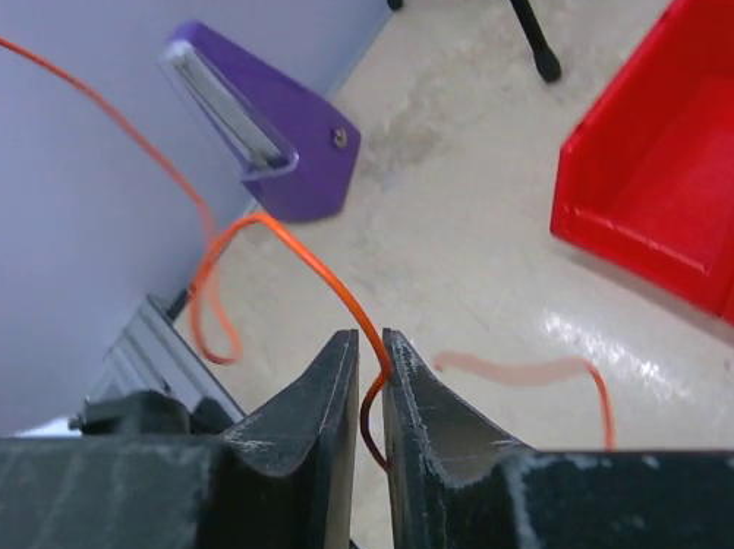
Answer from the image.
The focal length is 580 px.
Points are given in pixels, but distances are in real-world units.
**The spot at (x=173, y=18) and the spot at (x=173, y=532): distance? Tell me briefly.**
approx 64.1 cm

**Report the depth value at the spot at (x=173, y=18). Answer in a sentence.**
That's 58.1 cm.

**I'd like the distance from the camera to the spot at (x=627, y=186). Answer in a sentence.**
It's roughly 40.8 cm from the lens.

